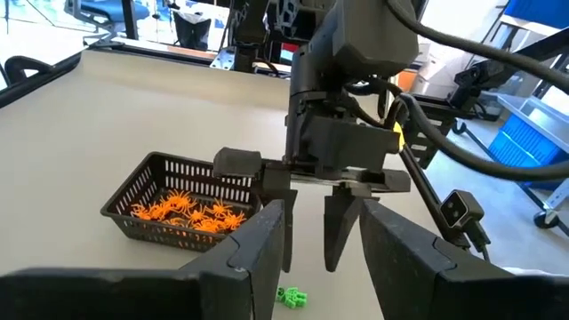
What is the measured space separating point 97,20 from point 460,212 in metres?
3.194

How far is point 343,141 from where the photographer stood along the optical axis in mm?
197

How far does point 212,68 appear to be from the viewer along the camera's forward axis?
0.677m

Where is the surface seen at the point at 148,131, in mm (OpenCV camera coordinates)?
(-235, -54, 488)

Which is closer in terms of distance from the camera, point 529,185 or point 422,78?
point 529,185

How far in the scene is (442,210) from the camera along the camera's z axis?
43.1cm

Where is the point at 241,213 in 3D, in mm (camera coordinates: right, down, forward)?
(-59, 66, 370)

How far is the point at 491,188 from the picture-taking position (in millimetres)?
1991

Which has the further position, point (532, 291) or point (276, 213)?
point (276, 213)

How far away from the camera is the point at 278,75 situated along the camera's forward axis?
74.2 centimetres

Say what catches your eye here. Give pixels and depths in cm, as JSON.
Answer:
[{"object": "orange basket", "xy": [181, 199], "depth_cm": 37.1}]

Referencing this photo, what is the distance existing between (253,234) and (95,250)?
1.013ft

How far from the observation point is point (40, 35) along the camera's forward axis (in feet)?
8.563

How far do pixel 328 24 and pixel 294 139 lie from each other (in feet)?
0.303

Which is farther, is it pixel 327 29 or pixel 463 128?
pixel 463 128

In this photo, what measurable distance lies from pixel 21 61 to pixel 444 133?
98.9 cm

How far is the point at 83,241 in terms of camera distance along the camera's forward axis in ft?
1.013

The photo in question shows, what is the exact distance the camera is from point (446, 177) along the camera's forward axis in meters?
2.005
